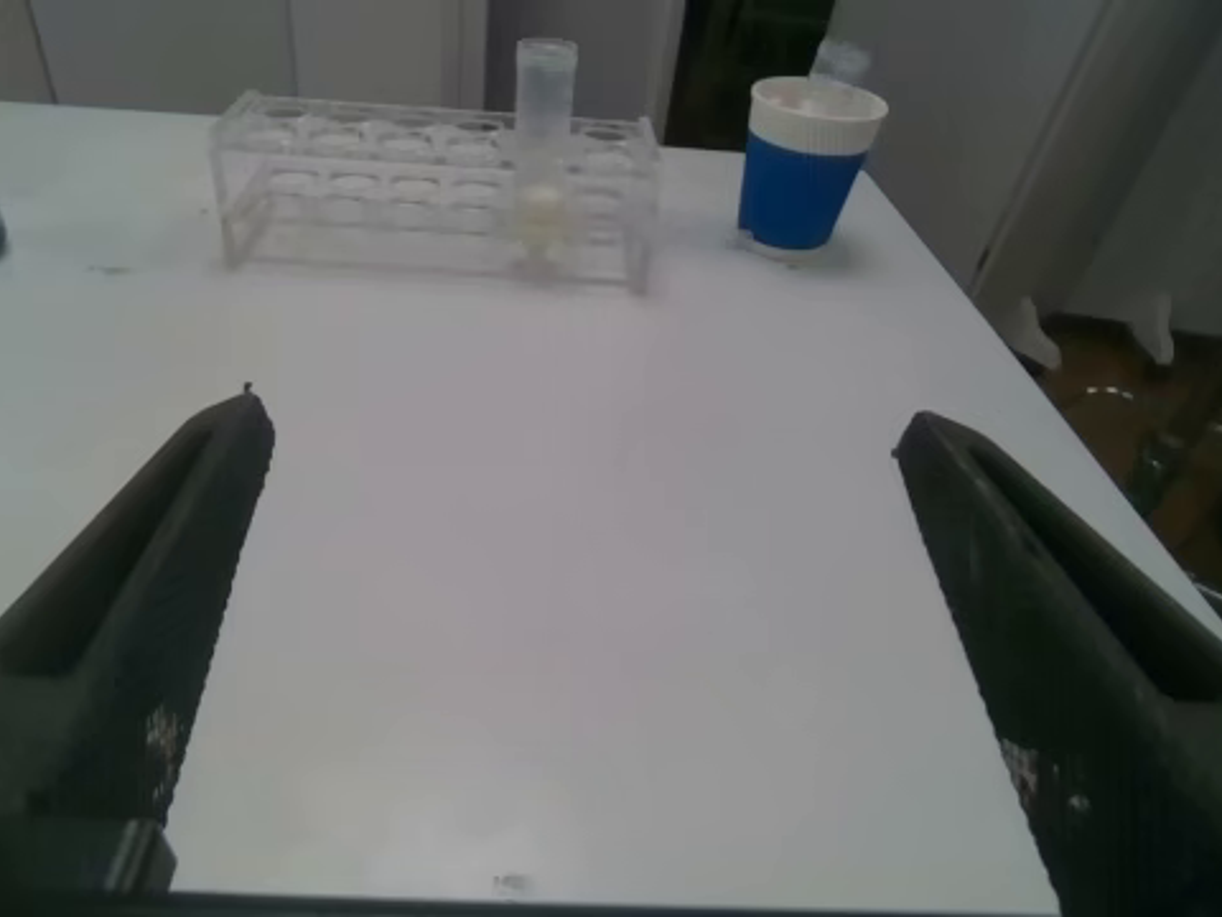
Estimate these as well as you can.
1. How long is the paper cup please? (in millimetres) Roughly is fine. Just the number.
97
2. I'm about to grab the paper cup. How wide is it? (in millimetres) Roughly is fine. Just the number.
62
